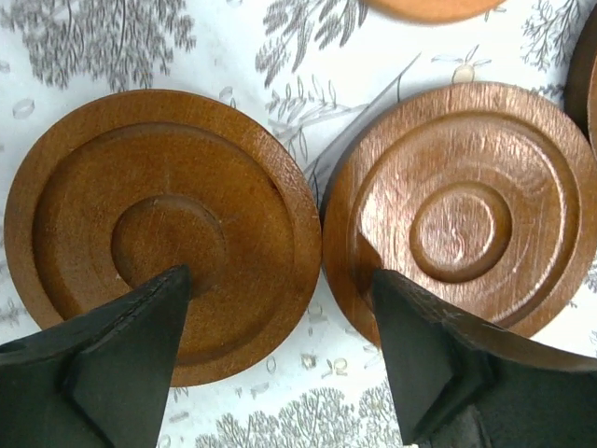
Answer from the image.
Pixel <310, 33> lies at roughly 13.8 cm from the camera.
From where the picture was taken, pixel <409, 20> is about 13.8 cm away.
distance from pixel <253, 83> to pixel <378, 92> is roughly 4.5 cm
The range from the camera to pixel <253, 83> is 14.0 cm.
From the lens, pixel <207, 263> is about 14.6 cm away.
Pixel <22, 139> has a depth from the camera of 13.6 cm.
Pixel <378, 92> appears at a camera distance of 14.5 cm.
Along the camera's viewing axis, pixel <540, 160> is 14.7 cm out.
